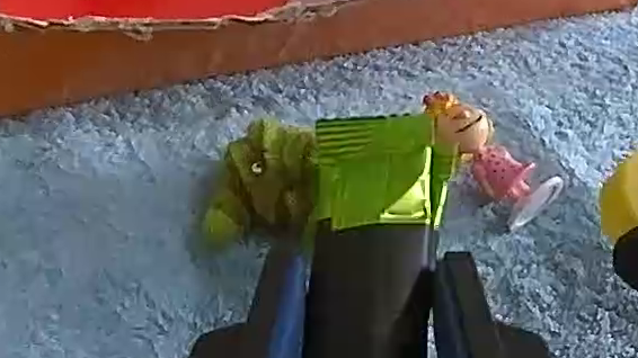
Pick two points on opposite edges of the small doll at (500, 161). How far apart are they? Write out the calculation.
True span ≈ 4.9 cm
Endpoints: (442, 94), (542, 211)
Span in pixels = √((542 − 442)² + (211 − 94)²) = 154 px
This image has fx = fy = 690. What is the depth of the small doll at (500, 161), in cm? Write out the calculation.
Depth = focal length × true span ÷ span in pixels = 690 × 4.9 ÷ 154 = 22.0 cm
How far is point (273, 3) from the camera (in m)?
0.25
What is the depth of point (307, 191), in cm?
18.1
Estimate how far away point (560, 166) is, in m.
0.23
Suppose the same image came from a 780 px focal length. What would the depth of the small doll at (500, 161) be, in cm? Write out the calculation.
Depth = focal length × true span ÷ span in pixels = 780 × 4.9 ÷ 154 = 24.8 cm
